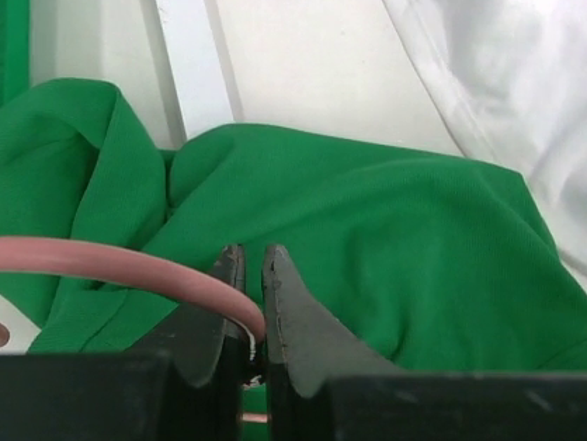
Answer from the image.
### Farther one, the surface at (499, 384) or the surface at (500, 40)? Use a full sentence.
Between the surface at (499, 384) and the surface at (500, 40), the one lying at greater depth is the surface at (500, 40).

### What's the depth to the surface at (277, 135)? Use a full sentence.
The distance between the lens and the surface at (277, 135) is 30.2 cm.

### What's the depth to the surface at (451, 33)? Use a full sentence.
In camera coordinates, the surface at (451, 33) has a depth of 34.6 cm.

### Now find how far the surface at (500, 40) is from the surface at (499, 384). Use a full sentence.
The vector from the surface at (499, 384) to the surface at (500, 40) has a length of 33.7 cm.

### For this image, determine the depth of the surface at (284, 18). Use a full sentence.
From the lens, the surface at (284, 18) is about 34.4 cm away.

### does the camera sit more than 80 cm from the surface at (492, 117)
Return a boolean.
false

